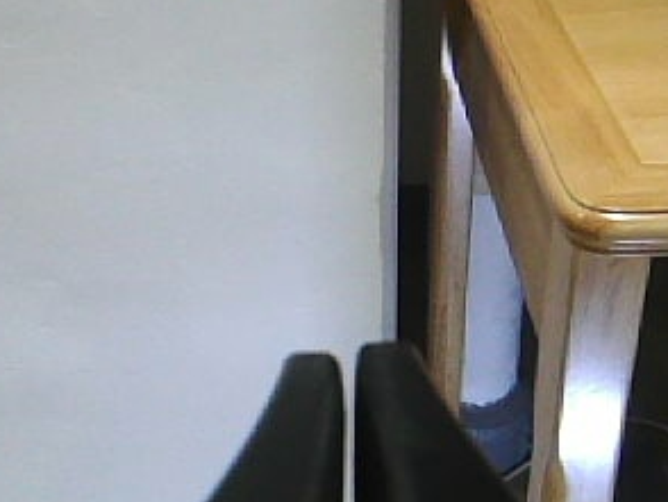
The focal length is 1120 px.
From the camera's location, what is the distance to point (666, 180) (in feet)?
1.74

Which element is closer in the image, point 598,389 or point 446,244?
point 598,389

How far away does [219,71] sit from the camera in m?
0.77

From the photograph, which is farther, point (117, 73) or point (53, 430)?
point (53, 430)

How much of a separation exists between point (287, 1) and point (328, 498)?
0.68 m

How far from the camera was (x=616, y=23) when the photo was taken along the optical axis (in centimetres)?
66.9

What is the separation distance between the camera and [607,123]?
22.55 inches

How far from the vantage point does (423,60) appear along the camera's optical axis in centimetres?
101.1

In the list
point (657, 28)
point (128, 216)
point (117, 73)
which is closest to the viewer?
point (657, 28)

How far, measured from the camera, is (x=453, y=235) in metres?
1.03

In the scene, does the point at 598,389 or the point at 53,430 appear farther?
the point at 53,430

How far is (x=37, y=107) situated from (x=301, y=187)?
196 mm

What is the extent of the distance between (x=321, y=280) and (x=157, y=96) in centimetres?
20.0

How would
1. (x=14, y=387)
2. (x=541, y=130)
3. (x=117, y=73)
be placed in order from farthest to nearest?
(x=14, y=387) → (x=117, y=73) → (x=541, y=130)

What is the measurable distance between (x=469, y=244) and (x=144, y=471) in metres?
0.39

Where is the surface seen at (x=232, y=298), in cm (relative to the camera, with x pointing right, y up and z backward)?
(-7.8, -3.7, -88.7)

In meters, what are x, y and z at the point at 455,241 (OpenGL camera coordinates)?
(0.113, 0.008, -1.040)

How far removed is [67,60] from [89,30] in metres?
0.03

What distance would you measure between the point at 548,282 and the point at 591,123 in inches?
3.33

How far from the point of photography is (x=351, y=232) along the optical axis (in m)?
0.86

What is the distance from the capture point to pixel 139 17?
746 millimetres

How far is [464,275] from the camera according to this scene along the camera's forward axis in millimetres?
1106

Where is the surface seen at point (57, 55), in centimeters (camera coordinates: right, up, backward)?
(-18.7, 13.2, -75.9)
